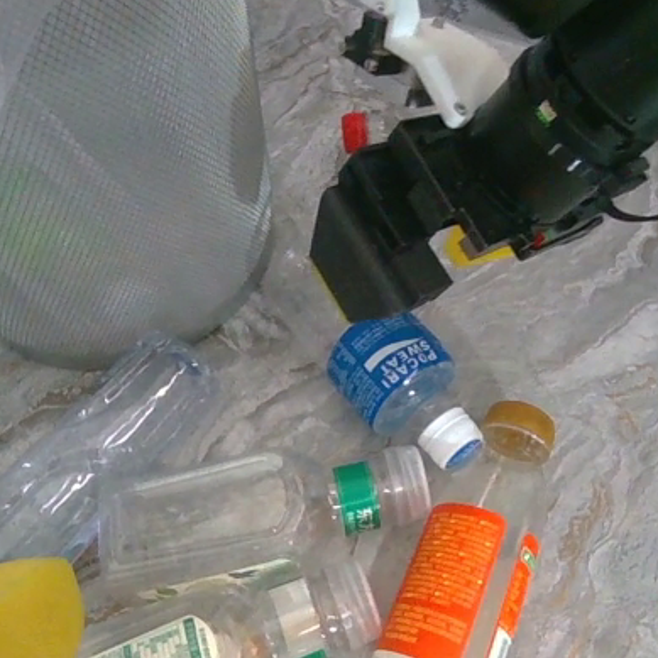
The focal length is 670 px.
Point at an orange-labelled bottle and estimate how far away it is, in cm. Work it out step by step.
Location: (444, 601)
Endpoints: (423, 530), (533, 572)
Apparent size = sqrt((533 - 423)**2 + (572 - 530)**2) = 118 px
Physical size ~ 5.6 cm
Depth = focal length * physical size / apparent size = 670 * 5.6 / 118 = 31.8 cm
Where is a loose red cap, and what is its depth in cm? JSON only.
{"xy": [354, 129], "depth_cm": 48.6}
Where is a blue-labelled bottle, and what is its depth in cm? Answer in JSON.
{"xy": [393, 372], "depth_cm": 35.5}
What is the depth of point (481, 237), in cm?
25.2
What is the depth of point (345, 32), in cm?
61.8
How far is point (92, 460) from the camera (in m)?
0.349
